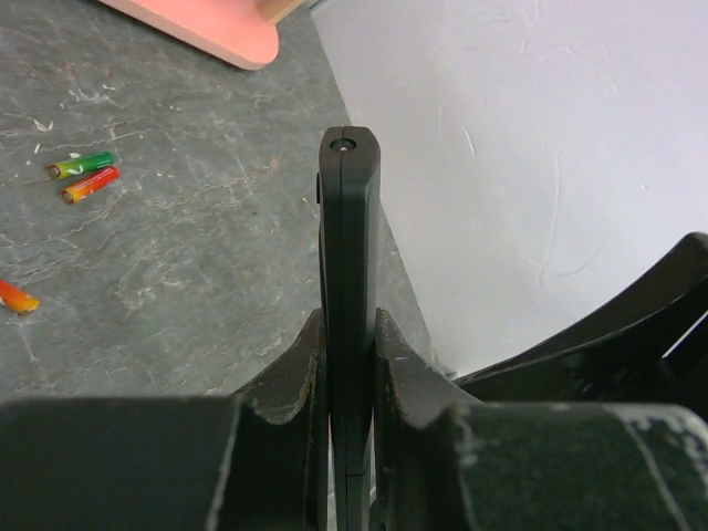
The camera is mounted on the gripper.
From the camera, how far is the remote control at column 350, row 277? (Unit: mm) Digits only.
96
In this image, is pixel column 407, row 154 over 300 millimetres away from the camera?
Yes.
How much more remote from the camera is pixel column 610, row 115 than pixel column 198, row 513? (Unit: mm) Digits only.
585
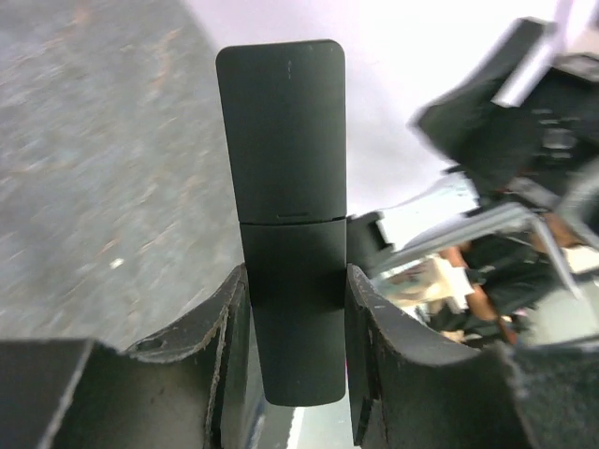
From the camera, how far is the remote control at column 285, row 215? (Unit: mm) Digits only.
126
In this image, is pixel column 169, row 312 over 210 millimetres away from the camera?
Yes.
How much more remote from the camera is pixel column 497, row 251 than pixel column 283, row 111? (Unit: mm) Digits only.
1341
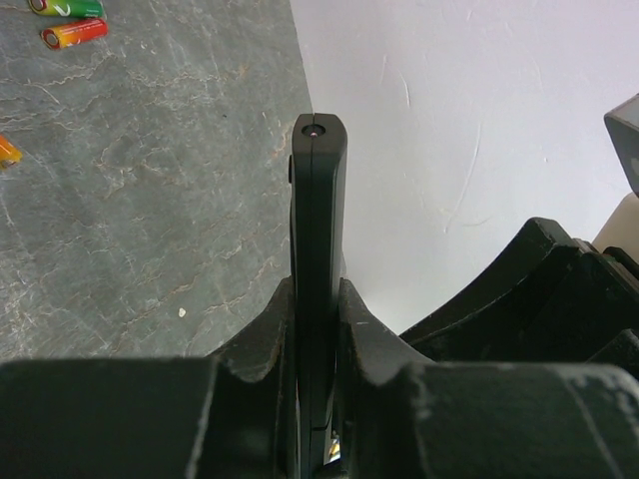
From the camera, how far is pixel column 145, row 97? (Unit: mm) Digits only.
275
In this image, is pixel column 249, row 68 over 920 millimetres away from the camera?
No.
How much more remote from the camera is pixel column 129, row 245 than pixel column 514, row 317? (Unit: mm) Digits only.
80
